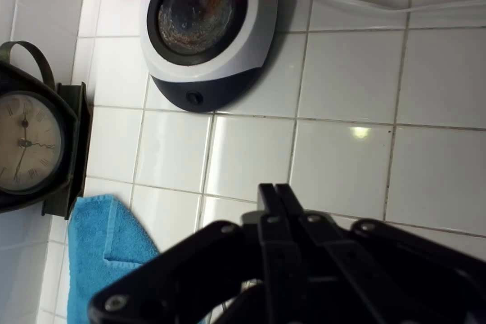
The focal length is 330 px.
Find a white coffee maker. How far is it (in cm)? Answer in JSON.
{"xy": [213, 67], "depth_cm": 40.2}
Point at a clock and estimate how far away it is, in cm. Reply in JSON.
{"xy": [20, 141], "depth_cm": 42.6}
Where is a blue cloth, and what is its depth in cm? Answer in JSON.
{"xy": [101, 265], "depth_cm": 49.4}
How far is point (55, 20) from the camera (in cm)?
50.9
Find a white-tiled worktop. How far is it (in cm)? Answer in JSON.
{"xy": [344, 166], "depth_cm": 39.2}
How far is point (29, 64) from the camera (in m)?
0.457
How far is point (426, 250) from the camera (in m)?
0.106
